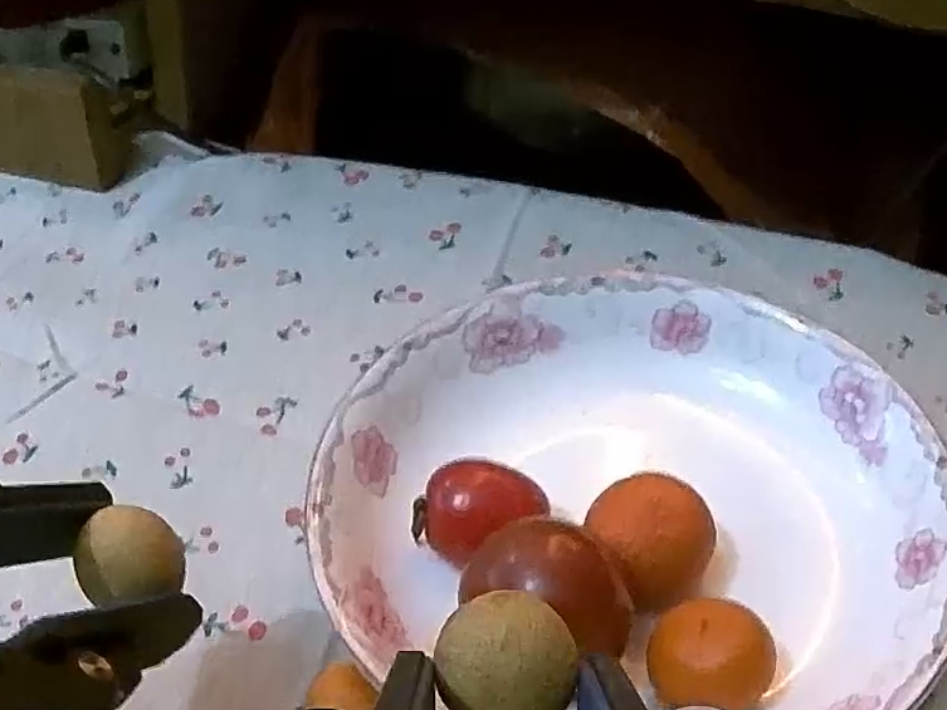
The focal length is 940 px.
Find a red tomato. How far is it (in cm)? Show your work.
Location: (468, 498)
Endpoints: (416, 538), (521, 473)
Size in pixels = √((521 - 416)² + (538 - 473)²) = 123 px
True size ≈ 3.3 cm
Depth = focal length × true size / size in pixels = 940 × 3.3 / 123 = 25.2 cm
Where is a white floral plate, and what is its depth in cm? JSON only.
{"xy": [594, 378], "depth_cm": 30.1}
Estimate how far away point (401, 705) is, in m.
0.114
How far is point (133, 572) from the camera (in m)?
0.174
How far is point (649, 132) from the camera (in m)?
0.390
